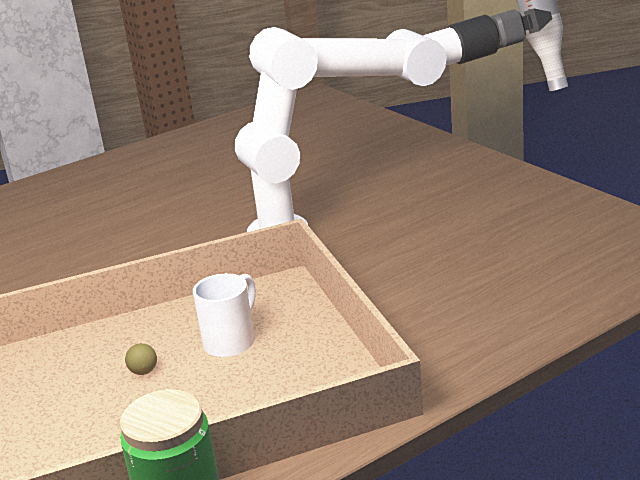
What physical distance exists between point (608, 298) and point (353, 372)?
0.362 metres

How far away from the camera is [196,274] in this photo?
1375mm

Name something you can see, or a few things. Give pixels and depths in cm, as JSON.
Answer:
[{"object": "ball", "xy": [141, 359], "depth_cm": 120.0}, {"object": "jar", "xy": [167, 438], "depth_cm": 89.1}]

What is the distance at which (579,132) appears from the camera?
373.0cm

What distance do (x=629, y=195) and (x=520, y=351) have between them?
2.197 metres

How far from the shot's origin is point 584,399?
2314 mm

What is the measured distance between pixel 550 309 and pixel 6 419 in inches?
27.47

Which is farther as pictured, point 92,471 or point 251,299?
point 251,299

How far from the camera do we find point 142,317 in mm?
1346

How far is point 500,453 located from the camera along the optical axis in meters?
2.177

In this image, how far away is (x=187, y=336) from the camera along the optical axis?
1.291 meters

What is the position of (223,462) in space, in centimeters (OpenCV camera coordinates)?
(-10.3, 23.7, 103.3)

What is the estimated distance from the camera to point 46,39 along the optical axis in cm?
294.6

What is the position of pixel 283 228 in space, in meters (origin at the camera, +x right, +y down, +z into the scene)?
(-0.052, -0.017, 1.392)

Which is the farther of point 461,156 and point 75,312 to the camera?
point 461,156

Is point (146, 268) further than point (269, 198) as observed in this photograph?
No

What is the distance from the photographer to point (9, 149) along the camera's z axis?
118.02 inches

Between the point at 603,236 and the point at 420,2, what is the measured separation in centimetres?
276.1
